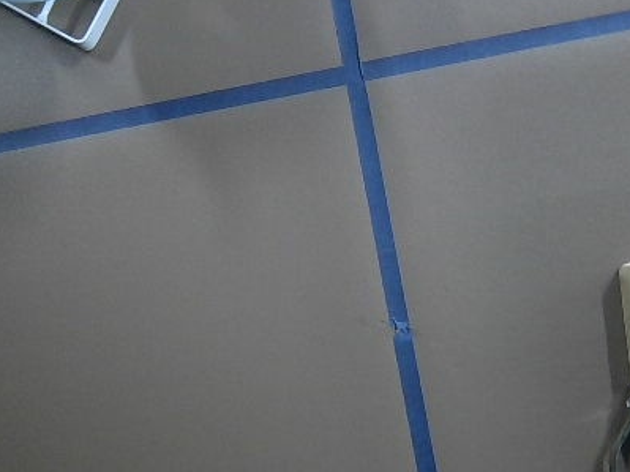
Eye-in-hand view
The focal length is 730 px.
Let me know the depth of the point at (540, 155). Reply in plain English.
Depth: 37.9 cm.
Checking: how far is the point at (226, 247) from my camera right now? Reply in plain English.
The point at (226, 247) sits about 37.8 cm away.
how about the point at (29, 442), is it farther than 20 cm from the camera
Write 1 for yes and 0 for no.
1
